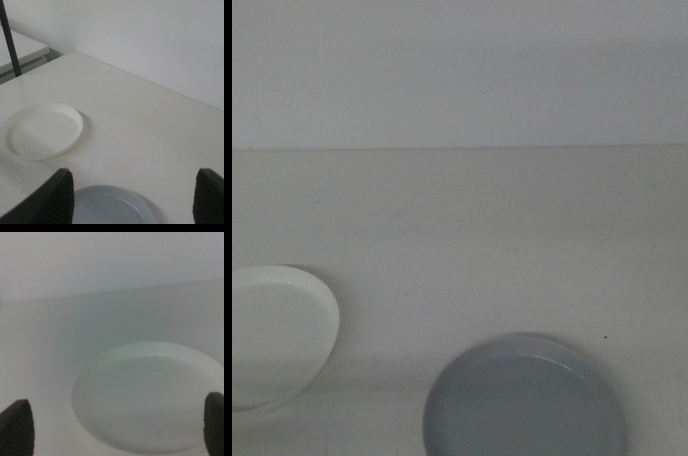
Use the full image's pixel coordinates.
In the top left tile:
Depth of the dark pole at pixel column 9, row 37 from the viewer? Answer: 31.2 inches.
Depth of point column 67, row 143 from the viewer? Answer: 24.0 inches.
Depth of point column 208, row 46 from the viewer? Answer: 25.1 inches.
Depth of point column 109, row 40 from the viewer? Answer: 33.1 inches.
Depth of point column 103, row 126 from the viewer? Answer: 25.7 inches.
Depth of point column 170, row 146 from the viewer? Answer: 23.6 inches.
